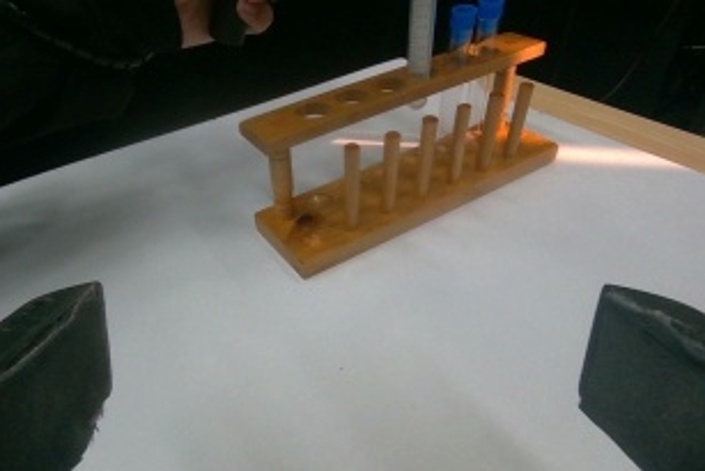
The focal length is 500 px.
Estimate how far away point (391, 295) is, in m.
0.30
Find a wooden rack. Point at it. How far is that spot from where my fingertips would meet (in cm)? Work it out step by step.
Where the fingertips would meet: at (332, 304), depth: about 11.2 cm
Wooden rack: at (322, 224), depth: about 34.0 cm
Ahead = object depth - fingertip depth = 34.0 - 11.2 = 22.8 cm
Right of the fingertips: about 1.1 cm
Down from the fingertips: about -4.1 cm
Total distance = sqrt(ahead^2 + right^2 + down^2) = sqrt(22.8^2 + 1.1^2 + (-4.1)^2) = 23.2 cm
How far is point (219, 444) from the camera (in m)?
0.24
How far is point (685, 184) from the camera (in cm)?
35.9
